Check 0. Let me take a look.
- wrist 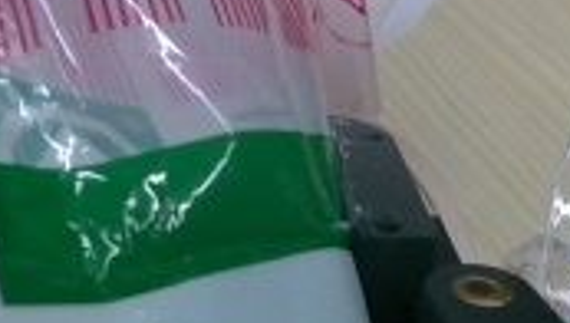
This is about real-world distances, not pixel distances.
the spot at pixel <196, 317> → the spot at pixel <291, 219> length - 1.6 cm.
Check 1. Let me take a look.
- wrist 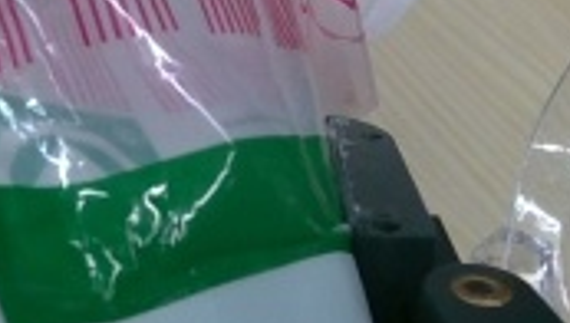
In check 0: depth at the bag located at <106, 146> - 7.4 cm.
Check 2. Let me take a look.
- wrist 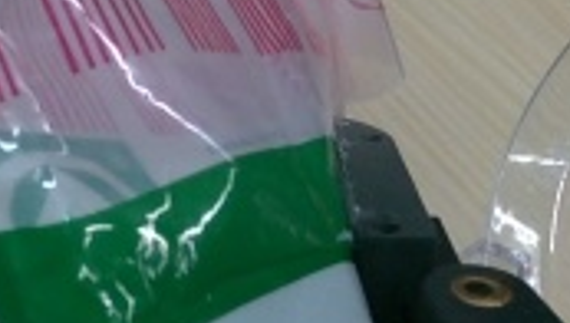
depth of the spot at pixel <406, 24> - 33.6 cm.
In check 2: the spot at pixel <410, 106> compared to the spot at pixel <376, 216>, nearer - The spot at pixel <376, 216>.
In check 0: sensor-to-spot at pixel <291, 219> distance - 7.9 cm.
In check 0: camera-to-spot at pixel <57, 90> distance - 7.4 cm.
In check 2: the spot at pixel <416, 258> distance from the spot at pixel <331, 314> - 1.3 cm.
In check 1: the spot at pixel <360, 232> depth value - 8.6 cm.
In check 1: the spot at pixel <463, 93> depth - 31.9 cm.
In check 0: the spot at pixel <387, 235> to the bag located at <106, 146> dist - 3.4 cm.
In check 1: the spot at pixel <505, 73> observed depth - 33.3 cm.
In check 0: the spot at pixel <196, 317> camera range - 6.9 cm.
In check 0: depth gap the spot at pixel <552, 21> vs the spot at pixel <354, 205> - 26.5 cm.
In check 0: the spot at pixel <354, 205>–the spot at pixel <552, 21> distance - 30.2 cm.
